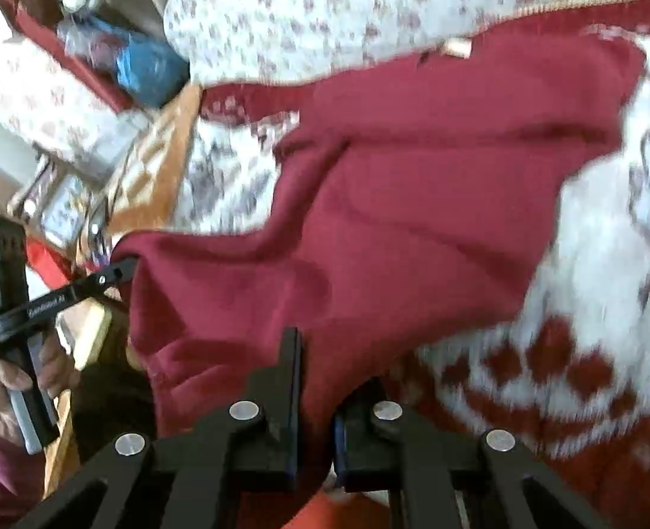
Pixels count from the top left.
Q: How far apart, point to point, are the surface at (414, 27) and the garment at (421, 212), in cm? Leave out the unit.
A: 38.9
Q: Compute the norm of the vector from the surface at (317, 26) to the surface at (315, 56). I need it in cm. Leave out the unit.
A: 6.1
Q: Of the surface at (317, 26) and the garment at (421, 212), which has the smaller depth?
A: garment at (421, 212)
